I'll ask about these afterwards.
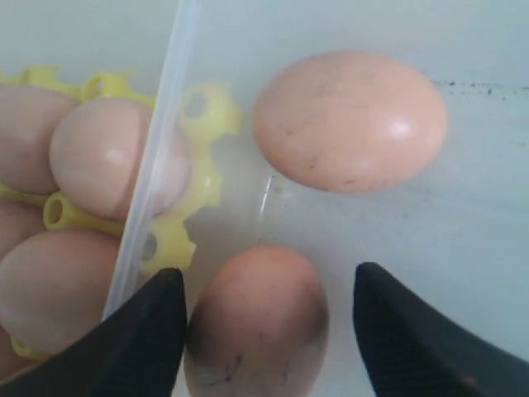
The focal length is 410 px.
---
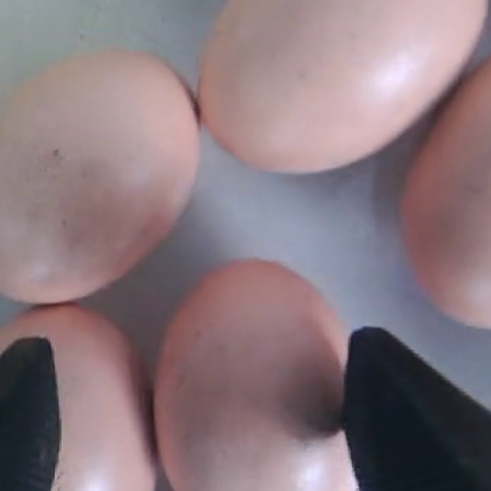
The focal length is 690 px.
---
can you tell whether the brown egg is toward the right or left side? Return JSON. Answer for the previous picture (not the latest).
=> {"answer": "right"}
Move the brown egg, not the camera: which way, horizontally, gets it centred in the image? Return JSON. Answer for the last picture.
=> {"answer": "left"}
